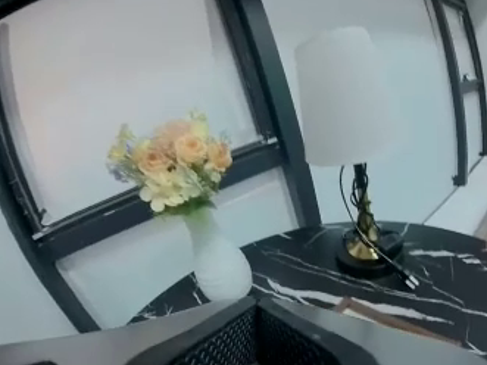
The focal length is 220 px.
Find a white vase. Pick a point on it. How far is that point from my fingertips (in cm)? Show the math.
Where the fingertips would meet: pixel (243, 292), depth ~ 10.7 cm
White vase: pixel (221, 270), depth ~ 36.8 cm
Ahead = object depth - fingertip depth = 36.8 - 10.7 = 26.1 cm
Right of the fingertips ~ -5.5 cm
Down from the fingertips ~ 8.8 cm
Distance = sqrt(ahead**2 + right**2 + down**2) = sqrt(26.1**2 + (-5.5)**2 + 8.8**2) = 28.1 cm
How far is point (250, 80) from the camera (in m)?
0.70
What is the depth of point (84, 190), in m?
0.57
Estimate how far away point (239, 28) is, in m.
0.64
